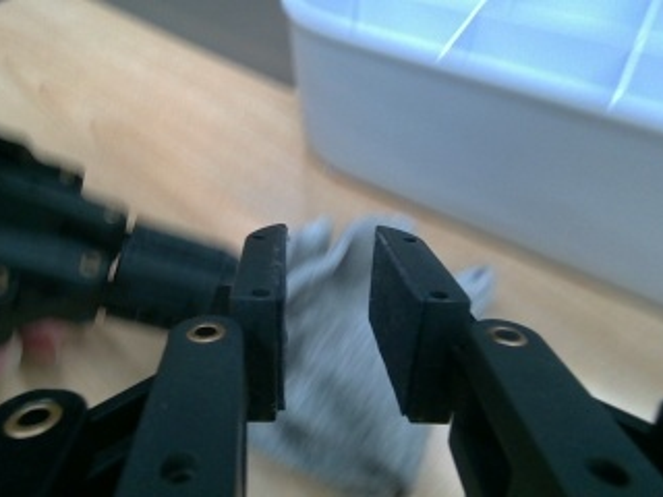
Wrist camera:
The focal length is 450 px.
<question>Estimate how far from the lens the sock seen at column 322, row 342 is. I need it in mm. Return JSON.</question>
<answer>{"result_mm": 158}</answer>
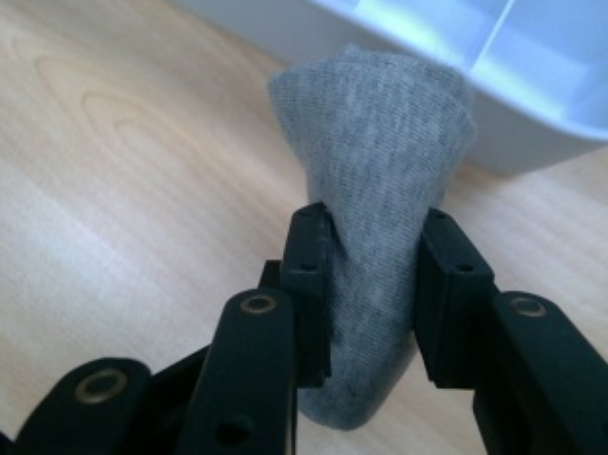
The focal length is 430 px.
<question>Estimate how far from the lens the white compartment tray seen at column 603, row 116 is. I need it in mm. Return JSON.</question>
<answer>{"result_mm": 174}</answer>
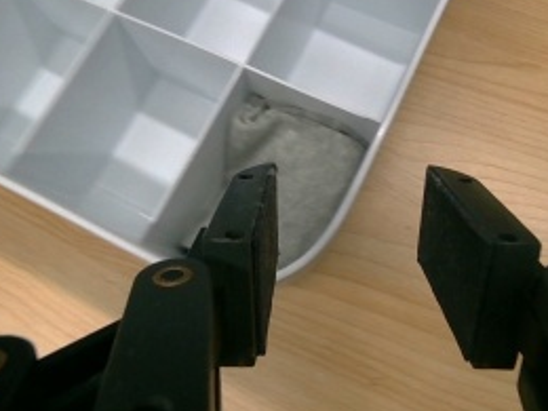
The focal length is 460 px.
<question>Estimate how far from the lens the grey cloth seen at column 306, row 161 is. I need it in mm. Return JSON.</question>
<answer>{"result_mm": 198}</answer>
